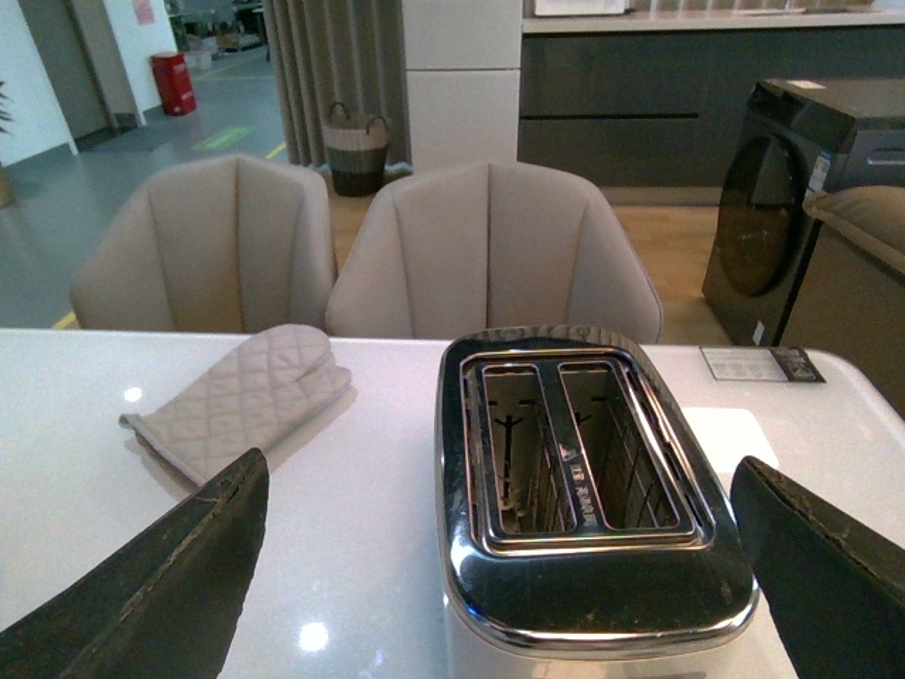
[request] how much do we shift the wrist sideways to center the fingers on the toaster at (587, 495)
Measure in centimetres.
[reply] Approximately 6 centimetres to the right.
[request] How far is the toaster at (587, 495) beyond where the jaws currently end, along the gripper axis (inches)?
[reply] That'd be 6 inches.
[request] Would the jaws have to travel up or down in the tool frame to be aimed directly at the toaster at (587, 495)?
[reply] Move down.
